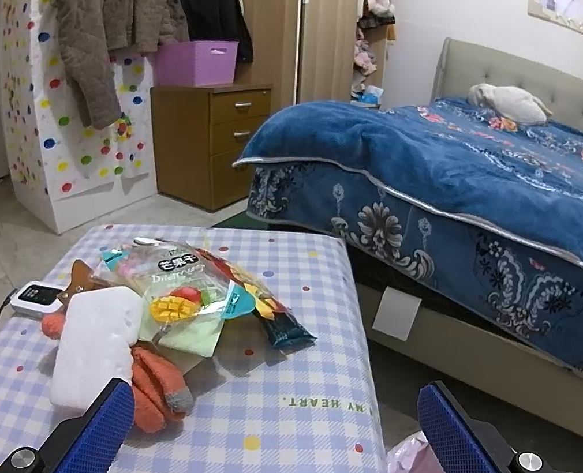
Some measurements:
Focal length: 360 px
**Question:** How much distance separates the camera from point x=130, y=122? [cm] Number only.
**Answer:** 158.1

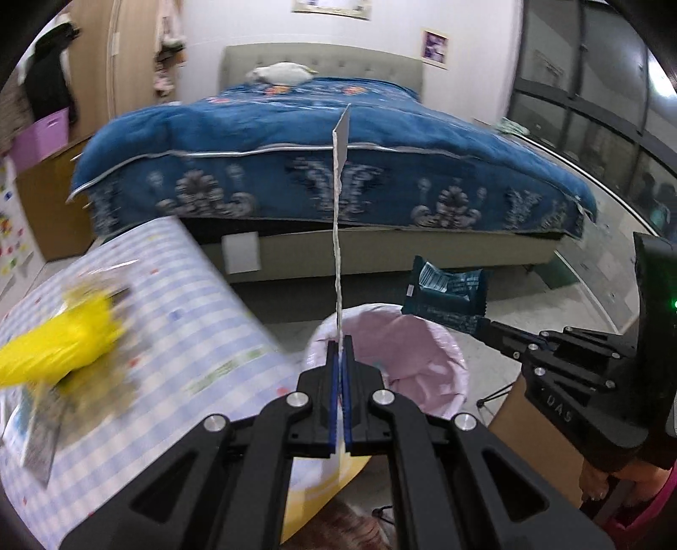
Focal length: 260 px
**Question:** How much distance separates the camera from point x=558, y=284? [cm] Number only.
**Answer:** 108.9

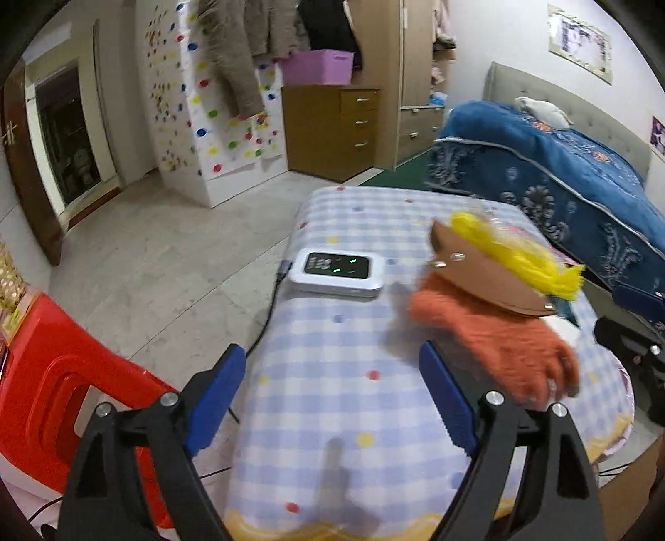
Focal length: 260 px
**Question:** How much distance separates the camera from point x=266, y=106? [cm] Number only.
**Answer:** 122.4

